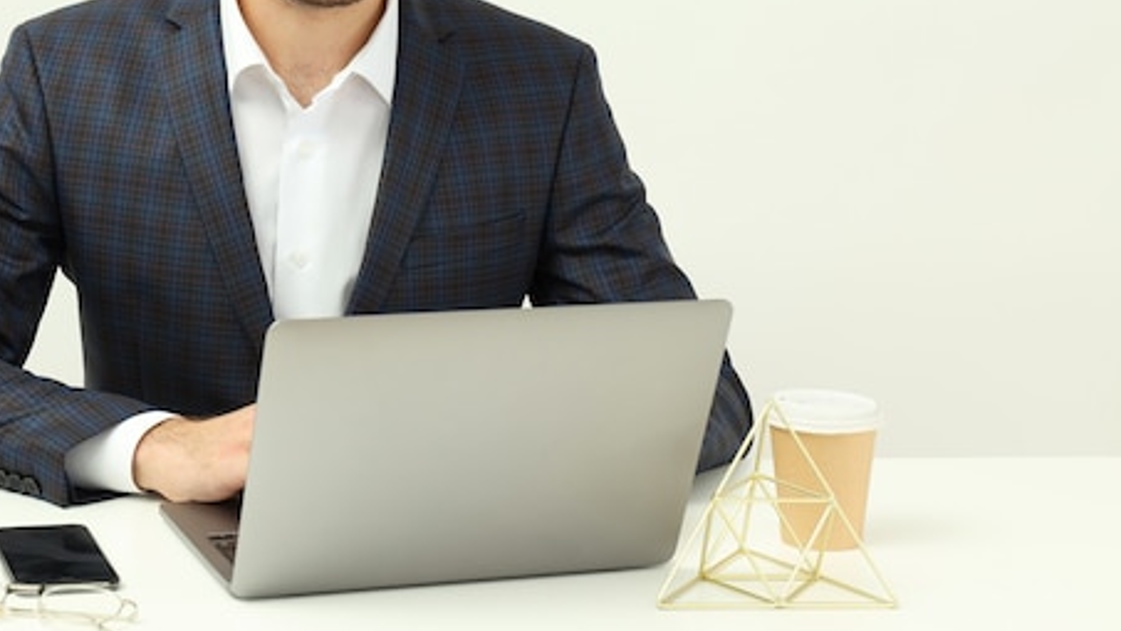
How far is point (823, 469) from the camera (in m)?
1.861
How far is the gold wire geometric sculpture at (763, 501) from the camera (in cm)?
180.4
